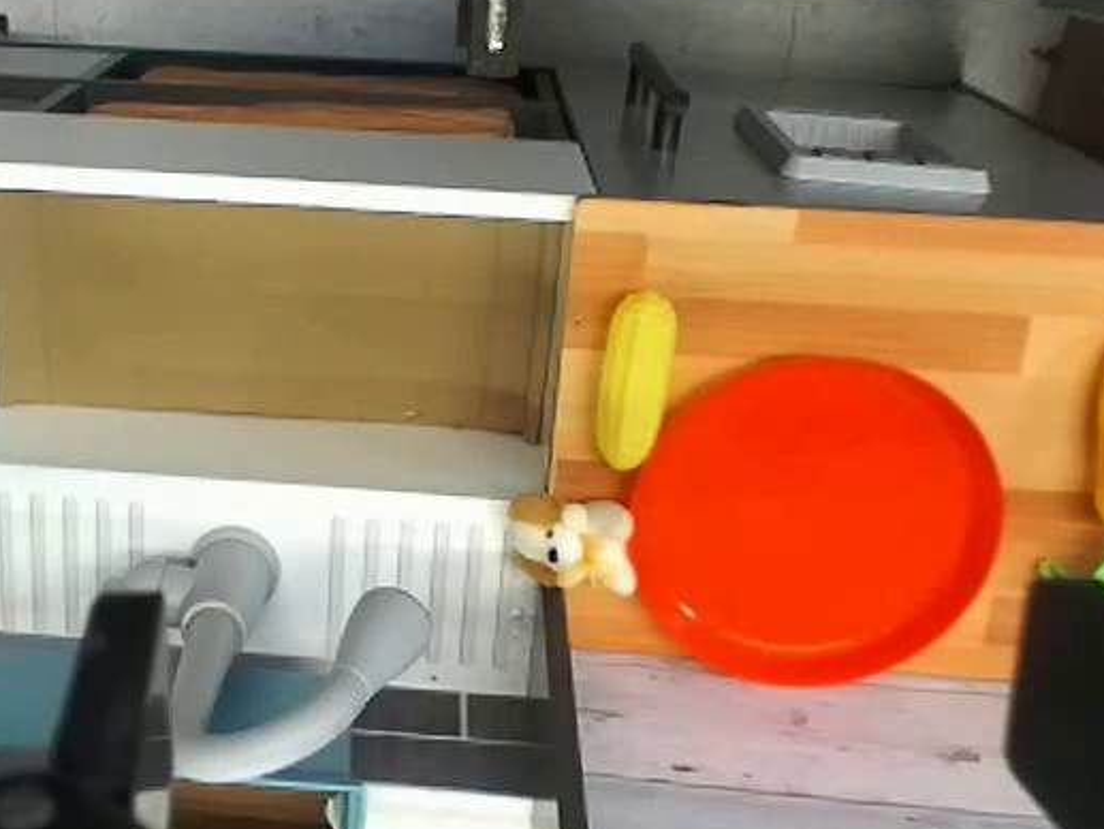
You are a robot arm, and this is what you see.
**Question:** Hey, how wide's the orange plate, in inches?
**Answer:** 6.9 inches

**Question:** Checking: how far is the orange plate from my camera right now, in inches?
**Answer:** 31.1 inches

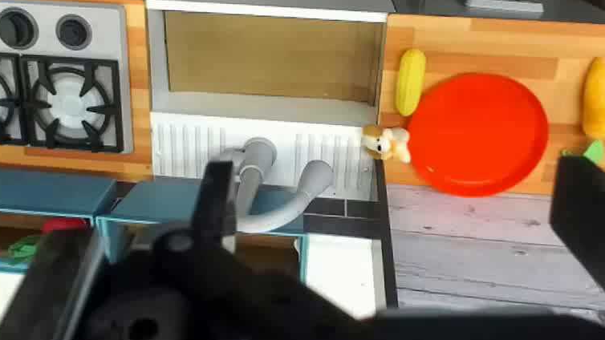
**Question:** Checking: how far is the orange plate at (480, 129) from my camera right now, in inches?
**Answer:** 31.1 inches

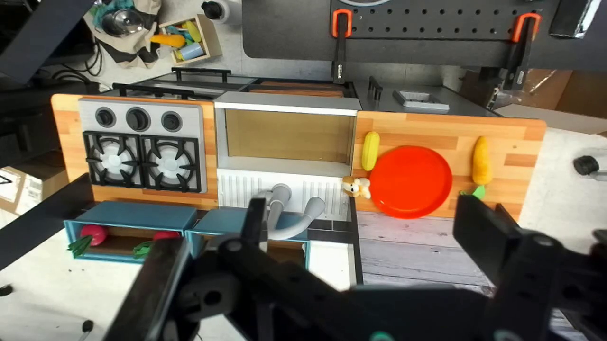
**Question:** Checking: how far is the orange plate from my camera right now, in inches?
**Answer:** 31.1 inches

